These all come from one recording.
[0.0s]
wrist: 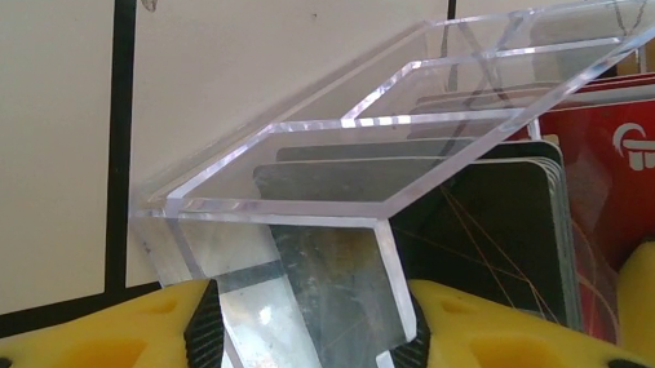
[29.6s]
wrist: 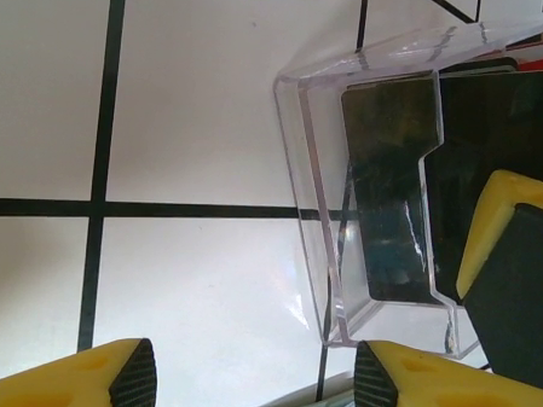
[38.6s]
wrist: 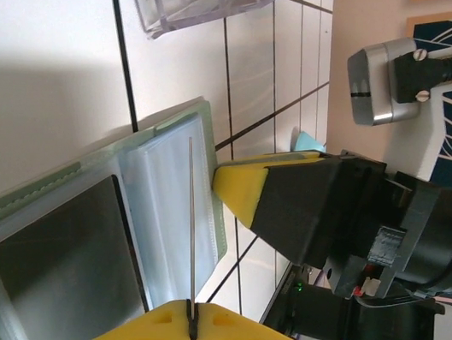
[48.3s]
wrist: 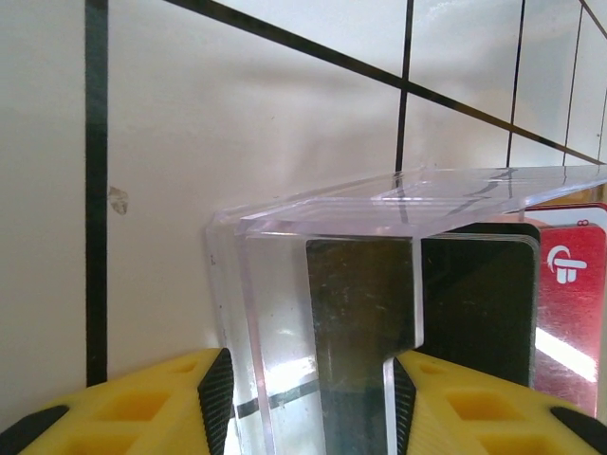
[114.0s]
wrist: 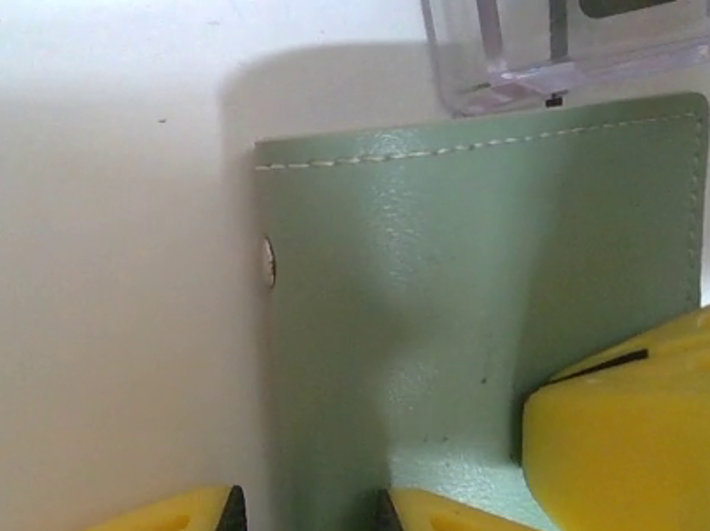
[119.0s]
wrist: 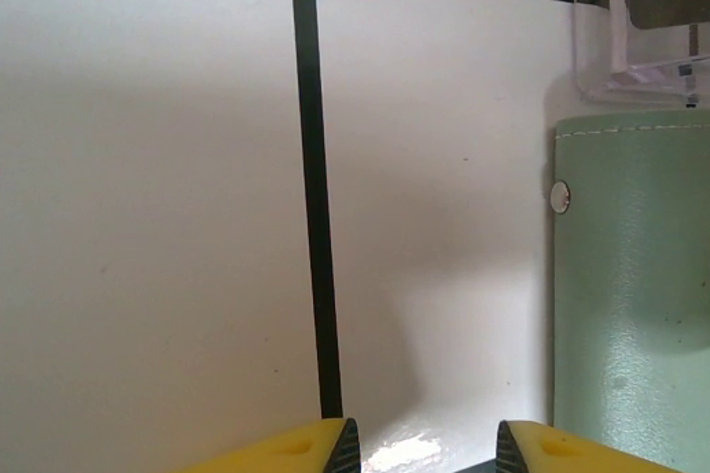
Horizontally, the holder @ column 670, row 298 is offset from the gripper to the right.
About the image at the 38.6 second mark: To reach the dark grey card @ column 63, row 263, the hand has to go left.
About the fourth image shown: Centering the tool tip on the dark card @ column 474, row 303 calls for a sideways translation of 3.9 cm to the right.
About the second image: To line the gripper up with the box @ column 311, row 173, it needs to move 2.1 cm to the right.
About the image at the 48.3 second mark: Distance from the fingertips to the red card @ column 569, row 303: 7.2 cm.
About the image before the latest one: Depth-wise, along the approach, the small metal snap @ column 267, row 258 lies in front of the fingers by 1.4 cm.
